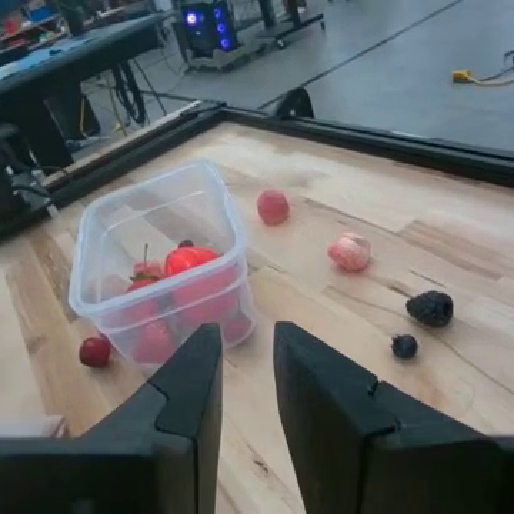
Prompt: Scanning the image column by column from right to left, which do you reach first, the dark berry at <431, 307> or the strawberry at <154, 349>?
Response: The dark berry

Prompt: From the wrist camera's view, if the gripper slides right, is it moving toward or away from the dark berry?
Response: Toward

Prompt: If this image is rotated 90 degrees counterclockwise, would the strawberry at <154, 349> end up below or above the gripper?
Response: Below

